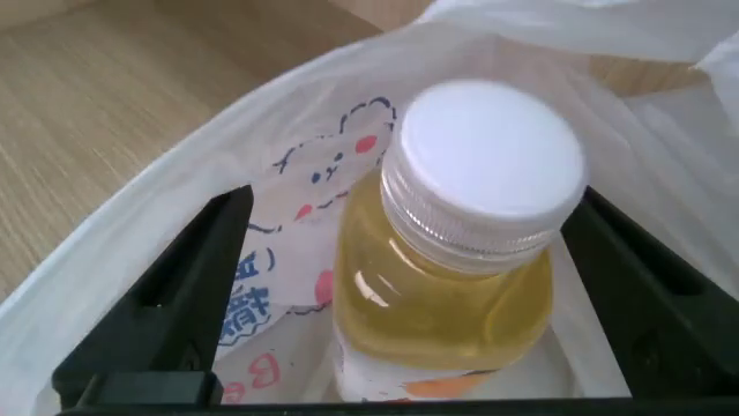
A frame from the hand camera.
Going by depth from the camera, is the spot at x=282, y=37 the nearer one relative to the spot at x=319, y=294? (yes/no) No.
Which sits closer to the camera, the spot at x=80, y=34 or the spot at x=277, y=251, in this frame? Use a full sentence. Depth-wise, of the spot at x=80, y=34 and the spot at x=277, y=251, the nearer is the spot at x=277, y=251.
Find the difference in distance from the camera, the spot at x=202, y=16 versus the spot at x=86, y=202. A rough figure will do. Use a full sentence. With the spot at x=86, y=202 set to zero depth, the spot at x=202, y=16 sits at 15 cm.
